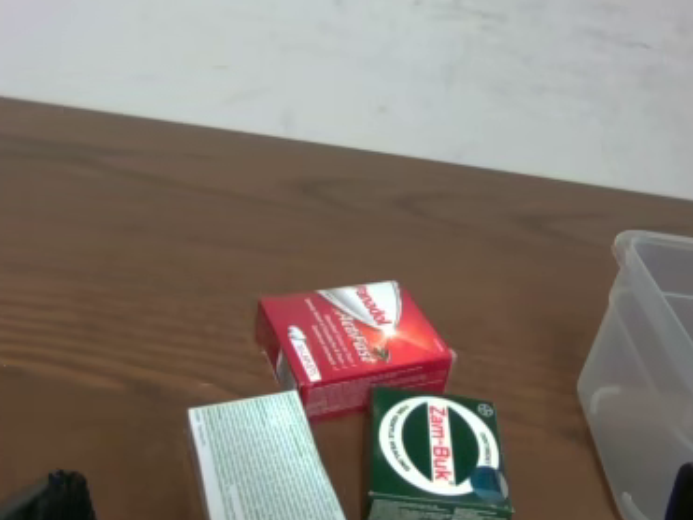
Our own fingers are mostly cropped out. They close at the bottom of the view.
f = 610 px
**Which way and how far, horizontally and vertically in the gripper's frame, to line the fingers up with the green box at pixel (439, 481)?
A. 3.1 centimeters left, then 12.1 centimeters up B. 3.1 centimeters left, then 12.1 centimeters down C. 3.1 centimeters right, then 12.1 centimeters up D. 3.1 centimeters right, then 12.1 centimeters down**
D. 3.1 centimeters right, then 12.1 centimeters down

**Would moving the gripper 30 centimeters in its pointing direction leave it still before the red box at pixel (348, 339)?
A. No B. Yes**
A. No

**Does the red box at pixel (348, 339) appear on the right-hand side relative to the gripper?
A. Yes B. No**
B. No

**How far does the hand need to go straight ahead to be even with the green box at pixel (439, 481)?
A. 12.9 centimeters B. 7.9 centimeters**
A. 12.9 centimeters

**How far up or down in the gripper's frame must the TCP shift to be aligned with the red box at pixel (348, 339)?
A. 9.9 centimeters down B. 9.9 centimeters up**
A. 9.9 centimeters down

